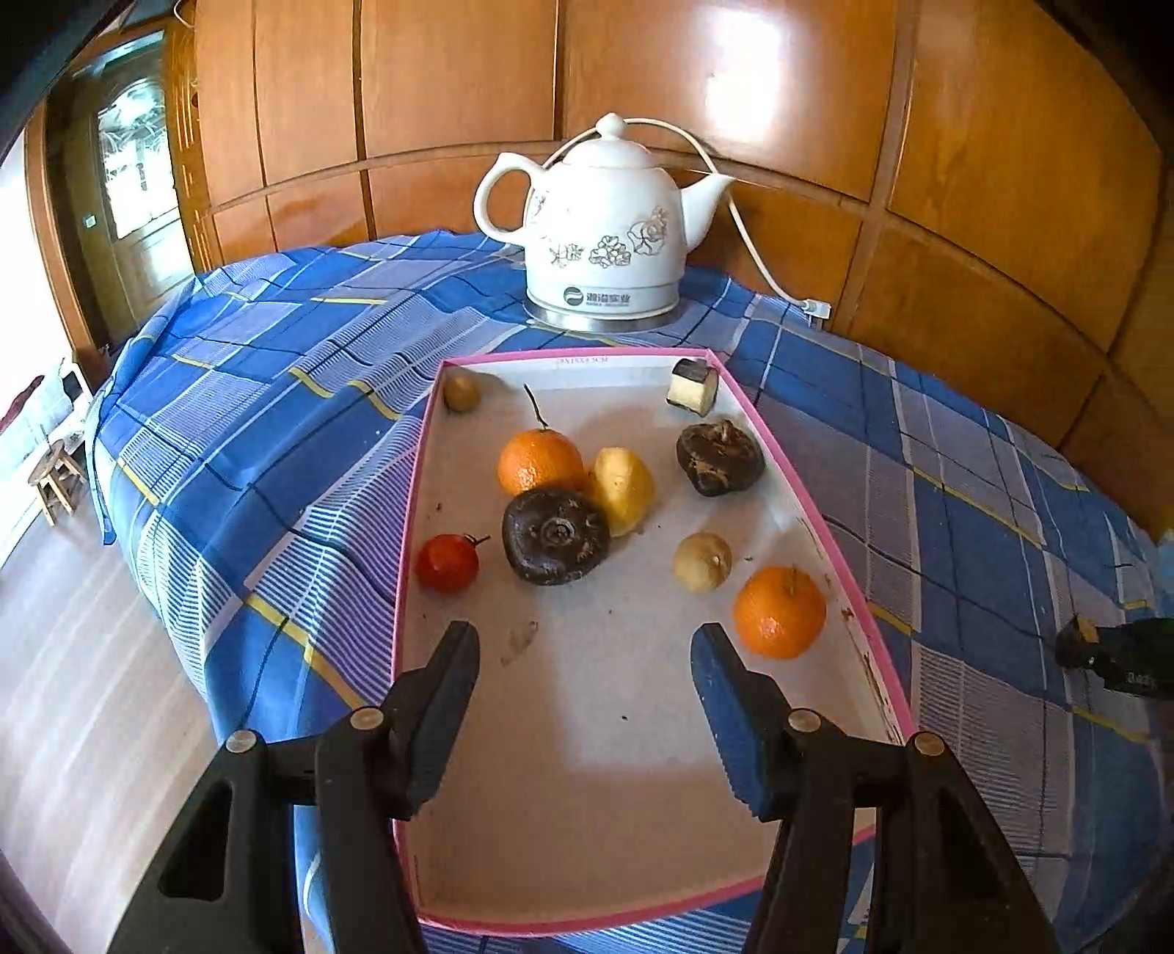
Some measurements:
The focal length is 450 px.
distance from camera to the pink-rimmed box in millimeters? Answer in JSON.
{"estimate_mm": 137}
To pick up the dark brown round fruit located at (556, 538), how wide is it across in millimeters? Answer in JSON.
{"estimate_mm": 45}
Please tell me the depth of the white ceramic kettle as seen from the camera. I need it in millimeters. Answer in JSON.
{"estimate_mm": 306}
